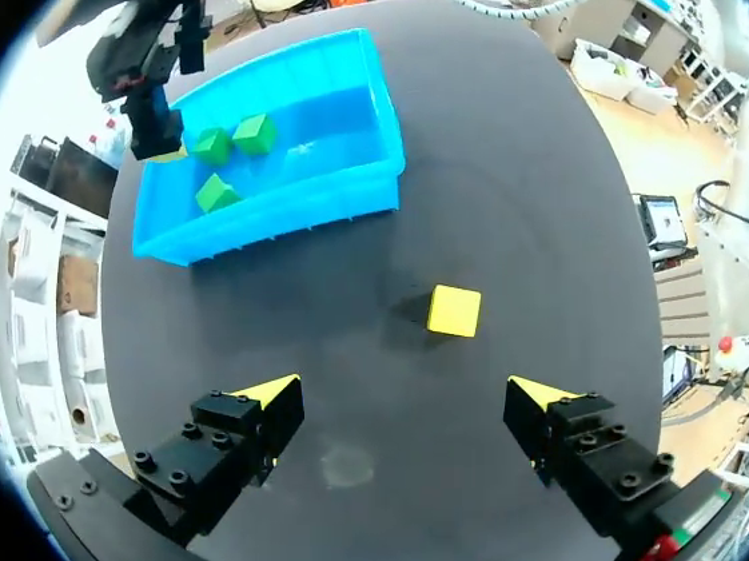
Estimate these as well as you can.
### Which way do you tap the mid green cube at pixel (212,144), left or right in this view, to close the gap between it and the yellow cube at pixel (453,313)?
right

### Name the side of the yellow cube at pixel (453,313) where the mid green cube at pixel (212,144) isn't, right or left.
right

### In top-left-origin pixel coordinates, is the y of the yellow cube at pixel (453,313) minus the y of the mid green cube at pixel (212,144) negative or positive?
positive

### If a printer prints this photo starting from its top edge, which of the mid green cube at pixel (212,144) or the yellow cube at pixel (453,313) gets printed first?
the mid green cube

